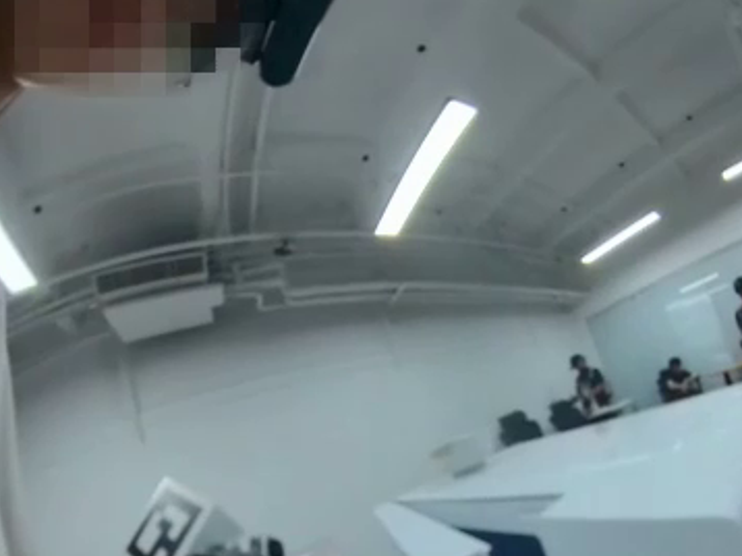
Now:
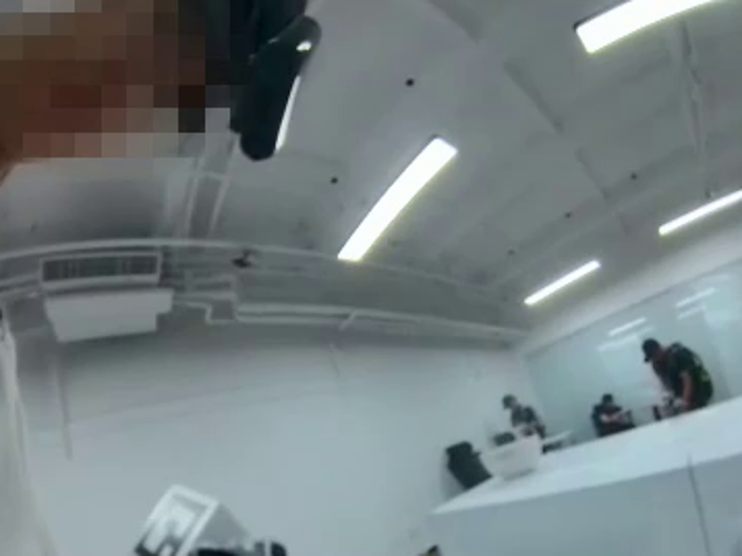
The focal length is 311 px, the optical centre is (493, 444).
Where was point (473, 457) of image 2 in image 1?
[529, 426]
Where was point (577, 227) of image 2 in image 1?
[632, 176]
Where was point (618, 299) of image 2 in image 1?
[686, 253]
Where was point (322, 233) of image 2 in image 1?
[361, 211]
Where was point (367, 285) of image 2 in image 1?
[414, 257]
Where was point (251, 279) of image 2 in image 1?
[298, 264]
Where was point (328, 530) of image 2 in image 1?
[385, 498]
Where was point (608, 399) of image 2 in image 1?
[675, 364]
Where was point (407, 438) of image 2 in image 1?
[462, 408]
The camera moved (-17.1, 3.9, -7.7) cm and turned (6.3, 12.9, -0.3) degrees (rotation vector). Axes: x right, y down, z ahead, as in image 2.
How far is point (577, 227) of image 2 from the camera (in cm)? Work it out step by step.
In image 1: (632, 176)
Lens distortion: too large to triangulate
Estimated depth ≈ 411.7 cm
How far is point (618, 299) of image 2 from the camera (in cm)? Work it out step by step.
In image 1: (686, 253)
Lens distortion: too large to triangulate
Estimated depth ≈ 489.6 cm
